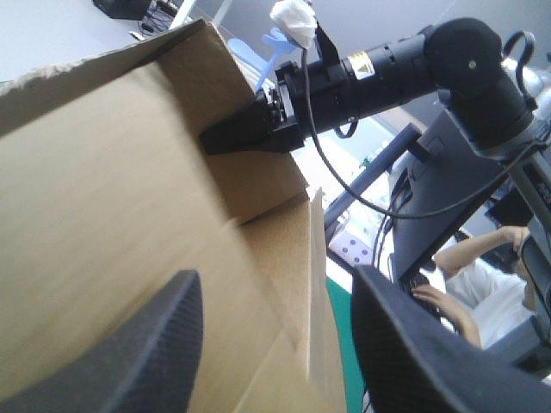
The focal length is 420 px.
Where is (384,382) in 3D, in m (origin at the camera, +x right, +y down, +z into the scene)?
(0.024, 0.042, 0.092)

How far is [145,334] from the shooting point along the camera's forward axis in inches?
3.28

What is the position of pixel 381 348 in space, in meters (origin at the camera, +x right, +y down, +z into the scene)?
(0.024, 0.035, 0.093)

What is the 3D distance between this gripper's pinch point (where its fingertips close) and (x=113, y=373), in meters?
0.057

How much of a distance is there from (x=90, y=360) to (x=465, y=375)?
0.062 metres

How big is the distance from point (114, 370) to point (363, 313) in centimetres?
5.9

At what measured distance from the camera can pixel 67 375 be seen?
7.0 centimetres

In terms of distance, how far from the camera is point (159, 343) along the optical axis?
0.083m

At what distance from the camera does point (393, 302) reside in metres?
0.093

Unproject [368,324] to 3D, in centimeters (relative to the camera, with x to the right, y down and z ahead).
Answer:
(2.3, 3.3, 10.2)

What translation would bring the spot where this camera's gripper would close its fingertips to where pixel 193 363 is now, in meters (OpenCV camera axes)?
(-0.021, 0.013, -0.012)

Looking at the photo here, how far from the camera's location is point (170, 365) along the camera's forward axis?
0.090m

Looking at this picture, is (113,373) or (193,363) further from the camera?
(193,363)

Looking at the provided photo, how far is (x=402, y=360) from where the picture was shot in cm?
7.9

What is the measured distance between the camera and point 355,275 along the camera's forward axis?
0.365ft

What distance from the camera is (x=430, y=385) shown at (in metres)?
0.066

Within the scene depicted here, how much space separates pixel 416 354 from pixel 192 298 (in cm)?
5.5

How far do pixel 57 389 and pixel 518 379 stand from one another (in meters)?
0.070

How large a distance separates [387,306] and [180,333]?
0.046 meters

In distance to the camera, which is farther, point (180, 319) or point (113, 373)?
point (180, 319)

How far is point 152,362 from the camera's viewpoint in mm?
78
